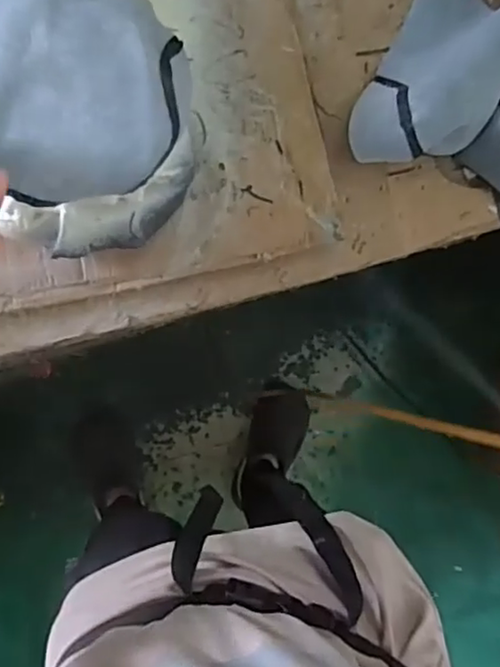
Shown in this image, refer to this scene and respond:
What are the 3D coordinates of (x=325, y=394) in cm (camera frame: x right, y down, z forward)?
(17.7, 14.2, 146.9)

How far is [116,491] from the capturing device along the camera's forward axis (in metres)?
1.35

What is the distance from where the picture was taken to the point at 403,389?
1465mm

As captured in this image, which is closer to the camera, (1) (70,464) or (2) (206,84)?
(2) (206,84)

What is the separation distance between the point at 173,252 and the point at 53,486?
0.92 metres

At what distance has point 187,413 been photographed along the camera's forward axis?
1.42m

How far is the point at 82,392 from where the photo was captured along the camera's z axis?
141.1 centimetres

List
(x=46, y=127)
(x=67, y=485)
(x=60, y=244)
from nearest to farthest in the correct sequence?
(x=46, y=127) → (x=60, y=244) → (x=67, y=485)

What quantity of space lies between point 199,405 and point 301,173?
856mm

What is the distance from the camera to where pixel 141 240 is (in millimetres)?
604

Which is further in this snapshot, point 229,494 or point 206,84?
point 229,494

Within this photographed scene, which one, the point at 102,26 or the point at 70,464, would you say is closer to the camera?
the point at 102,26

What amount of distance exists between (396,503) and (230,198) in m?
1.00

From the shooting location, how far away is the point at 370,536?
55.9 centimetres

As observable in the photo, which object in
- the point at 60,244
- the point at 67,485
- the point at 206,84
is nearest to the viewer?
the point at 60,244

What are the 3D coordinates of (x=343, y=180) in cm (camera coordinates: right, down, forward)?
(10.7, -17.4, 69.0)

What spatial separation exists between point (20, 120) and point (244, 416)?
1.03 meters

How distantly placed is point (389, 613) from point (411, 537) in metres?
1.06

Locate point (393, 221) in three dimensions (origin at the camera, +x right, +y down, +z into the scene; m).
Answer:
(0.165, -0.129, 0.702)

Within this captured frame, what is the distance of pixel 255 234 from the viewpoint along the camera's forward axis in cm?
66.1

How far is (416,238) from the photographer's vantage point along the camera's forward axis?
0.71 meters

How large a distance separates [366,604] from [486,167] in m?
0.50

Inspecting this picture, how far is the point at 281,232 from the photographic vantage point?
661 millimetres
